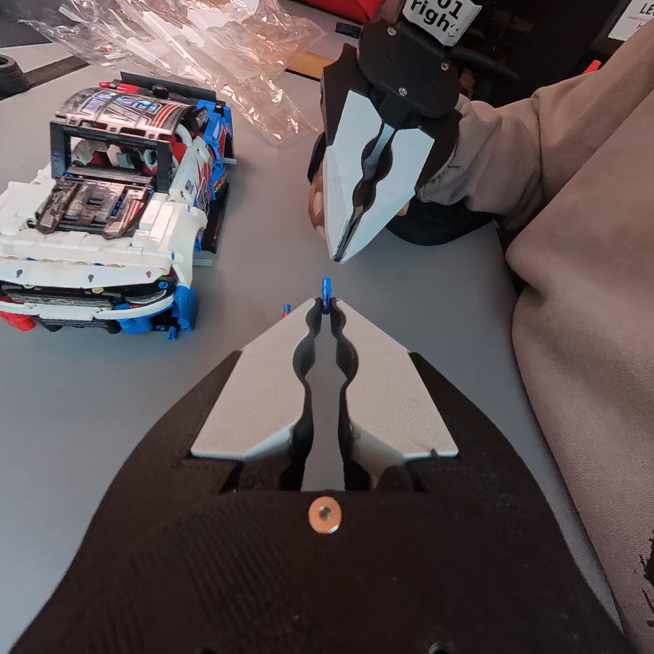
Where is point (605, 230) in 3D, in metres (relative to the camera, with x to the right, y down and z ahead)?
(0.203, -0.070, 0.200)

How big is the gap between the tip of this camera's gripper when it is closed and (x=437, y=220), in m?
0.214

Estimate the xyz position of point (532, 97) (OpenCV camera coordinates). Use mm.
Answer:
(231, -257, 308)

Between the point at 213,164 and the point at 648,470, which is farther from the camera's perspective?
the point at 213,164

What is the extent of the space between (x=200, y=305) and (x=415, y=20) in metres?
0.235

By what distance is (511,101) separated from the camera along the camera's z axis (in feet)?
2.704

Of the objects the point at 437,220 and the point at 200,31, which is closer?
the point at 437,220

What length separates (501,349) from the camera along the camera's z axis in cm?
23.9

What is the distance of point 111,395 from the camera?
160 millimetres

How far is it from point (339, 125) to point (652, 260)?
20.9 cm

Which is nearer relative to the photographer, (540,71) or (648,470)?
(648,470)

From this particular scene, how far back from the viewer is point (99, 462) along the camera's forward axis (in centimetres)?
14.2

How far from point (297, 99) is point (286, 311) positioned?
45.2 centimetres

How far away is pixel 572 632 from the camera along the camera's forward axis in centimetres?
3.8

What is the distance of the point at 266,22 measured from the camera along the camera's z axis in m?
0.448

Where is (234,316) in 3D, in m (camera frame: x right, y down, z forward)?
(-0.069, -0.008, 0.206)

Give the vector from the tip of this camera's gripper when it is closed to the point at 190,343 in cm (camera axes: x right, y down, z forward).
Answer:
(-9.3, 2.6, 3.4)

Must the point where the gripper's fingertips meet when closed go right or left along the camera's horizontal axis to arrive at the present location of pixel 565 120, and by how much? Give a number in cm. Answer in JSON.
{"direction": "right", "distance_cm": 23.6}

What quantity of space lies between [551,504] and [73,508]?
0.878ft

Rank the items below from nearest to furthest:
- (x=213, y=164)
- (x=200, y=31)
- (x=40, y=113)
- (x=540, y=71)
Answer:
1. (x=213, y=164)
2. (x=40, y=113)
3. (x=200, y=31)
4. (x=540, y=71)

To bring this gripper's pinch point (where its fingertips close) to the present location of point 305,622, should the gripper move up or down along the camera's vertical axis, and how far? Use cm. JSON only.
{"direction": "down", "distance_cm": 5.6}

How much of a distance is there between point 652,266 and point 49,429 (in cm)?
35.9

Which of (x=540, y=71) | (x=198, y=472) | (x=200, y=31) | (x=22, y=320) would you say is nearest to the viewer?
(x=198, y=472)

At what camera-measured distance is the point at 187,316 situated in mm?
182

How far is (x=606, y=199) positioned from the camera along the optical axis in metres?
0.207

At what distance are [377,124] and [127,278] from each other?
173mm

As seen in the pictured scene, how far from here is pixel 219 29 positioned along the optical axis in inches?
16.15
